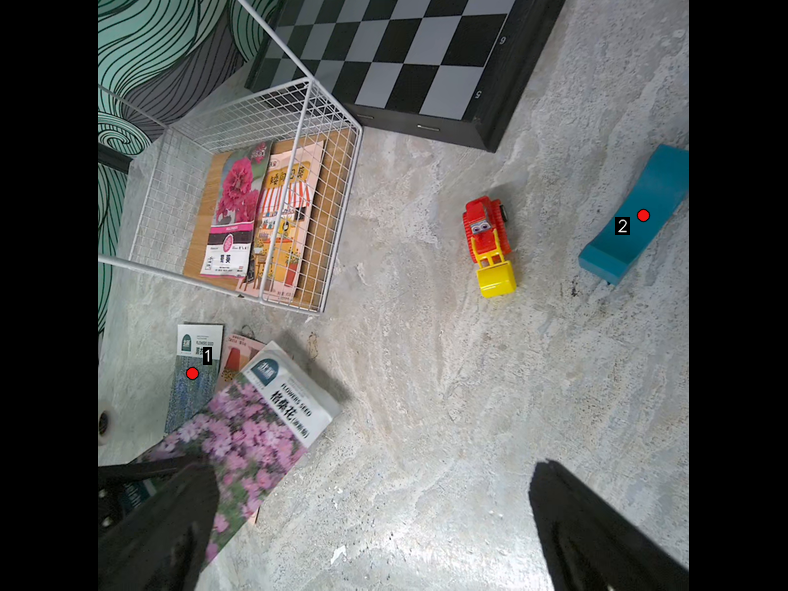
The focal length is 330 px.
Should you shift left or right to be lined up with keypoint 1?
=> left
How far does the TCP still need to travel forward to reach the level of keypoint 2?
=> 14.4cm
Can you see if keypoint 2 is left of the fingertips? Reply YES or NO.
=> NO
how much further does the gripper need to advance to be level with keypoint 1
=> 30.5cm
